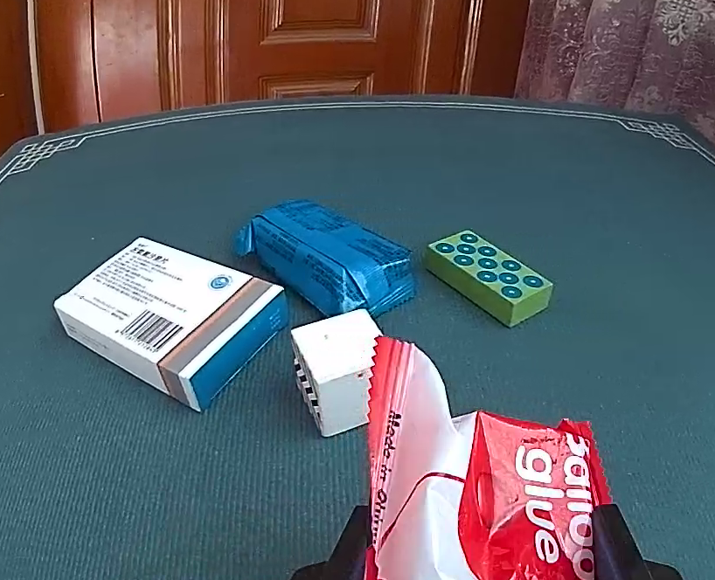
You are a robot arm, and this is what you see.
What depth does the camera see the spot at pixel 36,397 at? Answer: 21.3 centimeters or so.
How far away from the viewer does the medicine box at pixel 169,320 sit? Answer: Looks like 21.9 centimeters.
The medicine box at pixel 169,320 and the green block at pixel 488,276: distance? Answer: Looks like 14.5 centimeters.
How do the spot at pixel 249,68 and the green block at pixel 488,276 compare, which is closer to the camera? Answer: It's the green block at pixel 488,276.
How far into the scene is the spot at pixel 622,121, counting from the camera? Answer: Estimated at 51.8 centimeters.
Compute the depth difference, the blue packet at pixel 326,267 minus the green table at pixel 51,507. Answer: 7.4 centimeters behind.
